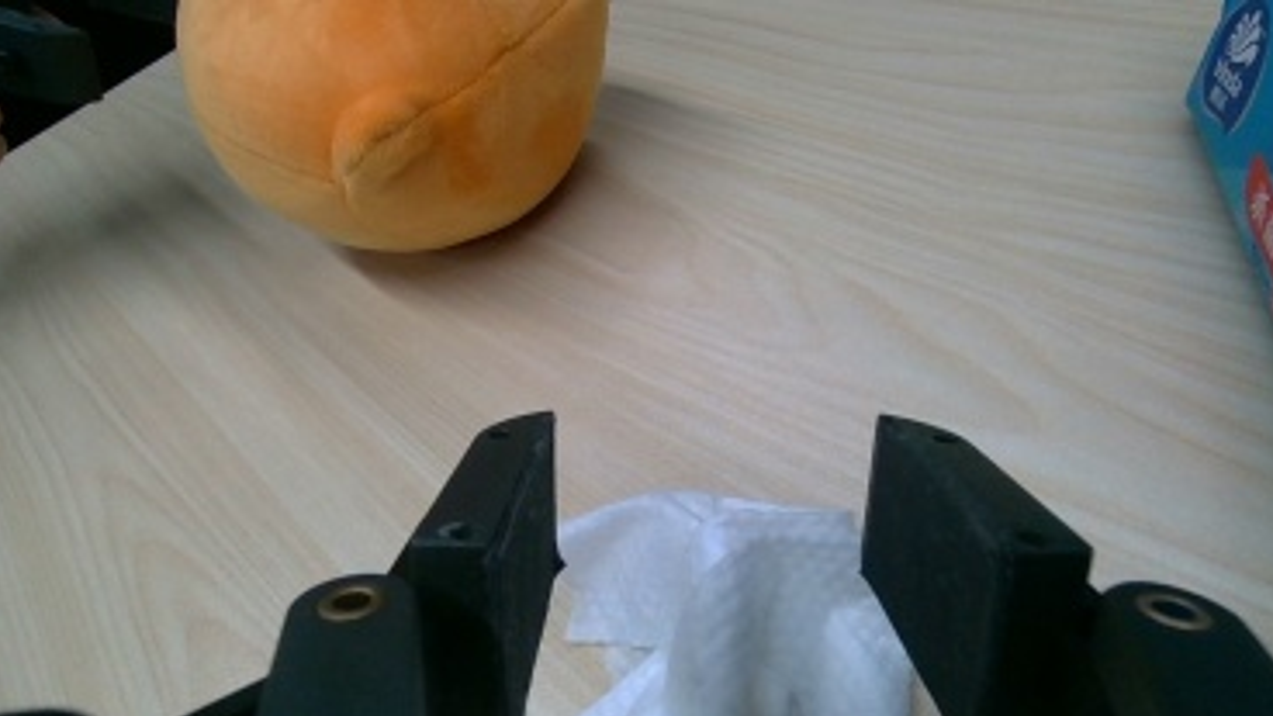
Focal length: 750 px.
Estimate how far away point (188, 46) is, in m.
0.217
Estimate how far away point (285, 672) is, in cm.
5.9
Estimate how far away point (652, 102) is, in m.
0.297
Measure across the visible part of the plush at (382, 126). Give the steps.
Physical size ≈ 11.7 cm
Opposite edges: (198, 126), (586, 126)
Apparent size = 586 - 198 = 388 px
